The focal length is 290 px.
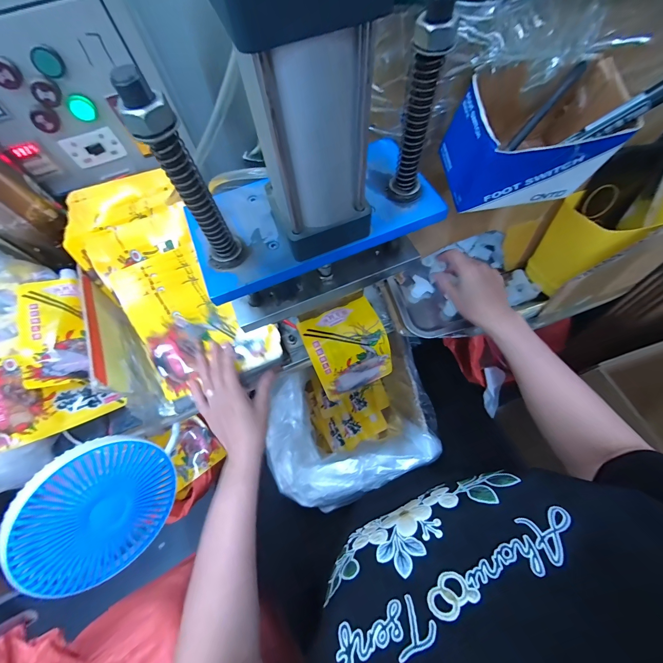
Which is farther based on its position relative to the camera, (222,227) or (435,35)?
(222,227)

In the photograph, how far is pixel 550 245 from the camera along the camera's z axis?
0.418 meters

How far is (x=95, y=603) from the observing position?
0.874 m

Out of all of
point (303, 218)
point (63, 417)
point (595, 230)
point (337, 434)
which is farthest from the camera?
point (337, 434)

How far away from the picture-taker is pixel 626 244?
340 millimetres

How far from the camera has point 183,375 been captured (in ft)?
1.381

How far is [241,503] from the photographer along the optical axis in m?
0.328

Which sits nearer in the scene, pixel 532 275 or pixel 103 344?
pixel 103 344

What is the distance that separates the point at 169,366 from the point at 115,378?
0.213ft

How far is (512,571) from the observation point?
0.202 meters

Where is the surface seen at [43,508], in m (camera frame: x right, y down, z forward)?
(-0.304, 0.187, 0.303)

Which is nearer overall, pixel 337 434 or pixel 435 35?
pixel 435 35

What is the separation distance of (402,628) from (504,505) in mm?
121

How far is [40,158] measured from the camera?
0.422m

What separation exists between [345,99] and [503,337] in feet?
1.121

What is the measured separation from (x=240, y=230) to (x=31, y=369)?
1.183 ft

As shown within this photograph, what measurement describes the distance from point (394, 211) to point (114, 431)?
1.633ft

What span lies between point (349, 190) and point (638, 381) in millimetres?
1373

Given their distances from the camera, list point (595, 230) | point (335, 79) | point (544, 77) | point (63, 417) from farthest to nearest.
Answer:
point (63, 417) > point (595, 230) > point (544, 77) > point (335, 79)

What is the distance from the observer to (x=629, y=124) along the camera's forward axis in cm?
22.6

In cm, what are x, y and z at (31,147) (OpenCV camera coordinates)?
(-42.8, -26.3, 40.8)

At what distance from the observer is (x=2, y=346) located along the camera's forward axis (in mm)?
395

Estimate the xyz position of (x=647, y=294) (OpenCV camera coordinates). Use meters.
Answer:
(0.723, -0.084, 0.655)
